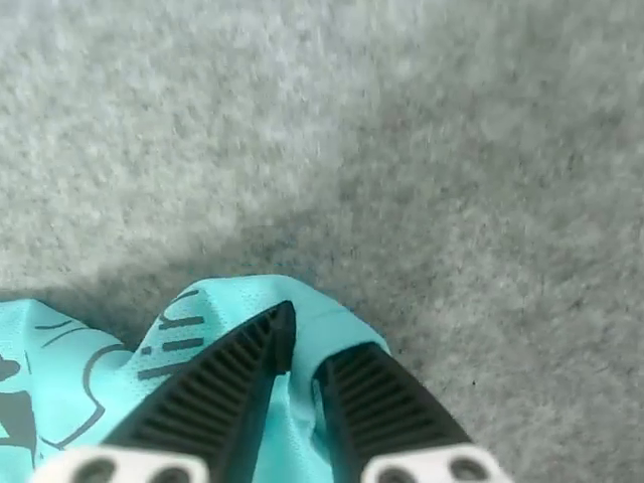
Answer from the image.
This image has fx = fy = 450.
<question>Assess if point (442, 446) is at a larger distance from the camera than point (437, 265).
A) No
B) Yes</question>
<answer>A</answer>
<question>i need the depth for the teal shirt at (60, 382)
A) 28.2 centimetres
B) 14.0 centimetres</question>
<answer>B</answer>
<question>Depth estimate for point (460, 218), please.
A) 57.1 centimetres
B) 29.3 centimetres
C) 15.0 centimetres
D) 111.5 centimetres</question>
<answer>C</answer>
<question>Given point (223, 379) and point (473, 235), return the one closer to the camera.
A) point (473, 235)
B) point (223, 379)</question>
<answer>B</answer>
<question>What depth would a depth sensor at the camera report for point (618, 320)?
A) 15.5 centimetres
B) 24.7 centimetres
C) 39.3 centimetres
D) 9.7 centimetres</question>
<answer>A</answer>
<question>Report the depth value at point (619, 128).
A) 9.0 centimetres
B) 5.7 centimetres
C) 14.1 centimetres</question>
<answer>C</answer>
